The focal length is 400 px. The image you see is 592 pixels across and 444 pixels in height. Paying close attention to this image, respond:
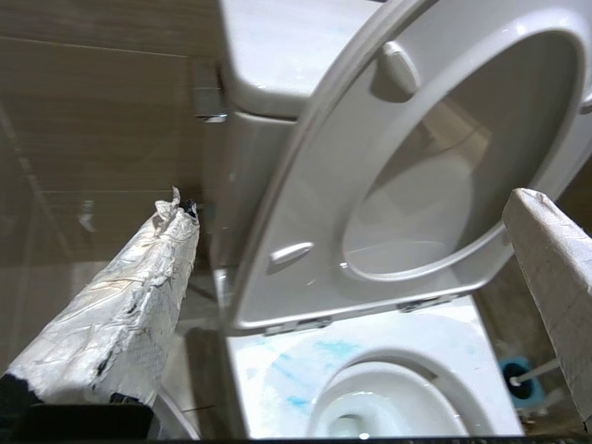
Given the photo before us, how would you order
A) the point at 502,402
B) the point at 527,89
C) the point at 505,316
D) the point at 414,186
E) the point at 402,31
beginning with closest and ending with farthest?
the point at 402,31 < the point at 527,89 < the point at 414,186 < the point at 502,402 < the point at 505,316

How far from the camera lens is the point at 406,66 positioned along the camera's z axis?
29.1cm

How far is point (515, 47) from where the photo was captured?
1.017ft

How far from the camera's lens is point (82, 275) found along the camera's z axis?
3.345ft

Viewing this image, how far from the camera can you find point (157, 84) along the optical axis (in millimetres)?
635

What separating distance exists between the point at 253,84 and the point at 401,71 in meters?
0.12

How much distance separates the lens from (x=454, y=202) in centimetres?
48.5

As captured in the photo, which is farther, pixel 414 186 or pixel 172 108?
pixel 172 108

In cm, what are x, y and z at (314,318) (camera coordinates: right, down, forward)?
(2.7, 13.6, 55.8)

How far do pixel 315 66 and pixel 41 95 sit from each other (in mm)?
477

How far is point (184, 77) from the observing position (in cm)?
63.5

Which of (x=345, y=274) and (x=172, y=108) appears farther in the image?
(x=172, y=108)

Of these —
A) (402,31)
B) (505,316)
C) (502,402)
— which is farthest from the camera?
(505,316)

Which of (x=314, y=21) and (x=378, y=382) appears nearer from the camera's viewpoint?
(x=314, y=21)

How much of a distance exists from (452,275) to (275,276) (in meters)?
0.29

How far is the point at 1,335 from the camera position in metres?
0.58

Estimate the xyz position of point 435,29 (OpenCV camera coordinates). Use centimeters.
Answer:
(9.9, -13.6, 27.8)

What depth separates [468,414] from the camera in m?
0.58

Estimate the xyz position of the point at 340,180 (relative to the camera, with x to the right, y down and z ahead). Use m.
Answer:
(0.042, -0.038, 0.375)

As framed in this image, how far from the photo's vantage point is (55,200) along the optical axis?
32.26 inches

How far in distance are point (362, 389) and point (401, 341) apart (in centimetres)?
14.1

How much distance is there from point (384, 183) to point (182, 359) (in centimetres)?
71.4

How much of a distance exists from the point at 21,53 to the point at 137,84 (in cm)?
14.7
